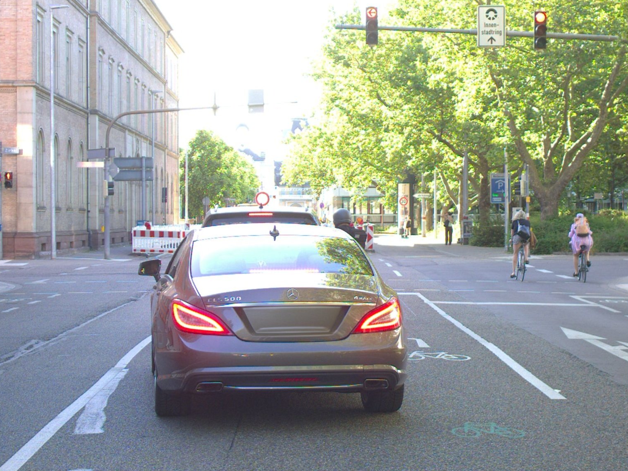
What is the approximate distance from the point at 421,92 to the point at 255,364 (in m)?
61.9

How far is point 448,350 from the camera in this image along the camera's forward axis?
15922 millimetres

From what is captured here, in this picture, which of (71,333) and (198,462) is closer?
(198,462)

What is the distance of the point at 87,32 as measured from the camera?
5715 cm

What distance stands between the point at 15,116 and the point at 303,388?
132 feet

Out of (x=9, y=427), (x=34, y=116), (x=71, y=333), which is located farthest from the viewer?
(x=34, y=116)

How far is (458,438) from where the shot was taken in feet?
32.2

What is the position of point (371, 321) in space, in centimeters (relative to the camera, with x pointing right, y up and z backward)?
(39, -59, -976)

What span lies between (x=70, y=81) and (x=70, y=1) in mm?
2998

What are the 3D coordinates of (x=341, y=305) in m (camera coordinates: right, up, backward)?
(0.19, -0.48, -9.76)

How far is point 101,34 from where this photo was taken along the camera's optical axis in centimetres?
6051

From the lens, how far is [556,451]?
925 centimetres

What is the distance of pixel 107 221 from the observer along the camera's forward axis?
60.8 meters

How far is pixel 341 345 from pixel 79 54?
1850 inches

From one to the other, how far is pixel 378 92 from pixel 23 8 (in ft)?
113

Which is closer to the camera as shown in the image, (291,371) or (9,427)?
(291,371)

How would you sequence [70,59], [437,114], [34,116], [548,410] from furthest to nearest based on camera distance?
[437,114] > [70,59] > [34,116] > [548,410]

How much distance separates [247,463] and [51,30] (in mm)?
43604

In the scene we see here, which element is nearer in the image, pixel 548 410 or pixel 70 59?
pixel 548 410

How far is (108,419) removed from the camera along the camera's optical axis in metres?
10.7

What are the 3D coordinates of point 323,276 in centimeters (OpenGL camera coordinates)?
(7, -29, -1000)

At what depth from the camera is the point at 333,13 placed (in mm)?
75179

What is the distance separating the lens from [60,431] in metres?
10.1
